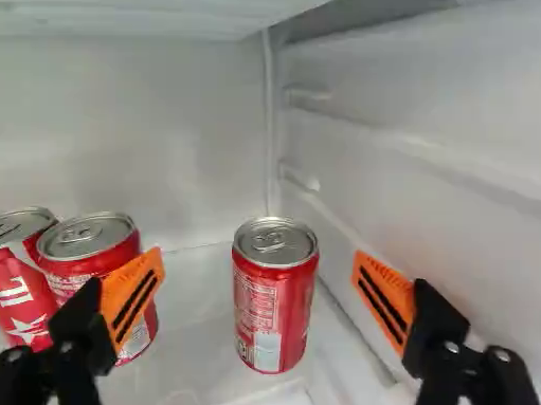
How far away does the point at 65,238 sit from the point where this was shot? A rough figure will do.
6 inches
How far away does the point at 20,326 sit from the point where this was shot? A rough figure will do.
6 inches
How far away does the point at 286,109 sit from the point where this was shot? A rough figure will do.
12 inches
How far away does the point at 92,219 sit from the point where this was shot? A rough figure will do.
7 inches
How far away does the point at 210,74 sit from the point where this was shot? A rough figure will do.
11 inches
